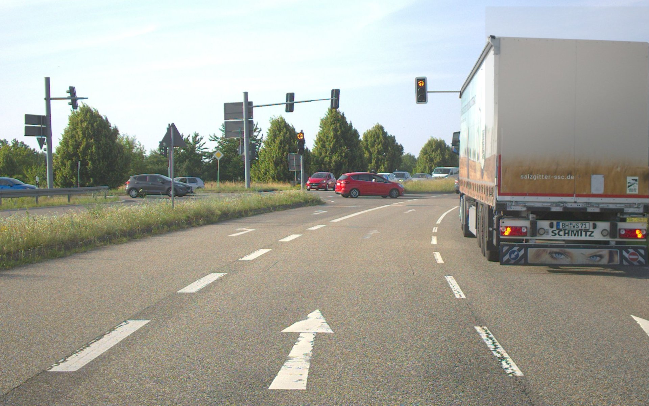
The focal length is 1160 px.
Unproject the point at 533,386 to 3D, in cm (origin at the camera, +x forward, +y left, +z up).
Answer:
(865, -158, -139)

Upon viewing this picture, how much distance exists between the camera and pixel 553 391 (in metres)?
8.41

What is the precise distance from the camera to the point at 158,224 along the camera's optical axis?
2964 cm

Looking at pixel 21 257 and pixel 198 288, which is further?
pixel 21 257

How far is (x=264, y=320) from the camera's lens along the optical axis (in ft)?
40.7

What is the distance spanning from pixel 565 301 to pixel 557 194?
3660 mm

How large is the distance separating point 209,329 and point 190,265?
8163mm

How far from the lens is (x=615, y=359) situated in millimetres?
10115

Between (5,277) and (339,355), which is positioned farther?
(5,277)

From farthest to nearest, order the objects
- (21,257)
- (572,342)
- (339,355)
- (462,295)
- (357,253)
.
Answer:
(357,253), (21,257), (462,295), (572,342), (339,355)

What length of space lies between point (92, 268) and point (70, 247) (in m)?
3.39

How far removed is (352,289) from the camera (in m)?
15.7

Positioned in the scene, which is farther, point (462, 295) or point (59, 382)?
point (462, 295)

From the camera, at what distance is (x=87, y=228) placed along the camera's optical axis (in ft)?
78.8

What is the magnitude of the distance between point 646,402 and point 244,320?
17.2 feet

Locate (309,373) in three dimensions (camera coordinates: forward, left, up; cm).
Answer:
(912, 10, -136)

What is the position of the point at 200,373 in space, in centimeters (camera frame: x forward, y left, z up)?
(914, 96, -137)

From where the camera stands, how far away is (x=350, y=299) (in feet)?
47.6

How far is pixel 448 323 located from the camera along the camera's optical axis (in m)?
12.2

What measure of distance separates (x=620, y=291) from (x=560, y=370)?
7.21 m

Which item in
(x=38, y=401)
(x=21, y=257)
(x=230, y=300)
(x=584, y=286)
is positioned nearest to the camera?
(x=38, y=401)

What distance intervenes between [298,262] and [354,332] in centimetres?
908

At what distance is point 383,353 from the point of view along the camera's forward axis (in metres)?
10.2
